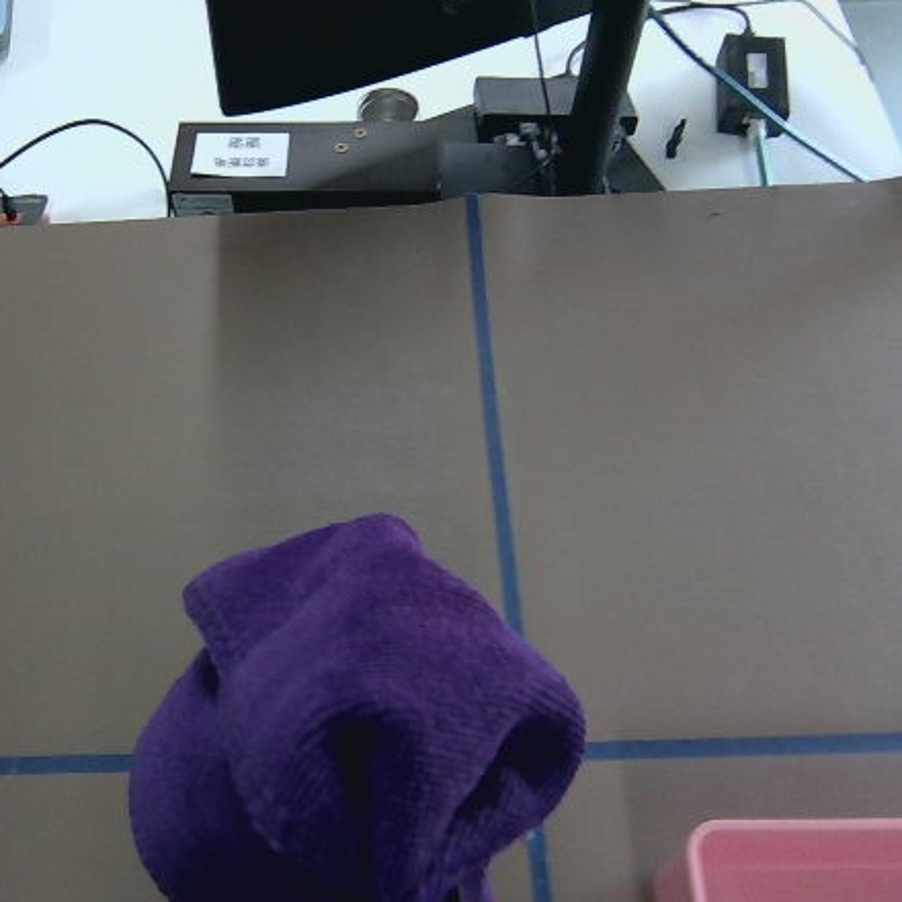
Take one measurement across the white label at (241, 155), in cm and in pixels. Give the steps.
Physical span ≈ 8.3 cm
Opposite edges: (193, 155), (288, 155)
Apparent span = 288 - 193 = 95 px
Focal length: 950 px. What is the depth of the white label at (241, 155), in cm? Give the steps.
Depth = focal length · physical span / apparent span = 950 · 8.3 / 95 = 83.0 cm
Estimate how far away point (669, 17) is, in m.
0.972
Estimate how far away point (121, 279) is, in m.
0.714
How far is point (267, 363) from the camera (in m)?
0.669
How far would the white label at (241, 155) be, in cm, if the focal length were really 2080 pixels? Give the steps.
Depth = focal length · physical span / apparent span = 2080 · 8.3 / 95 = 181.7 cm
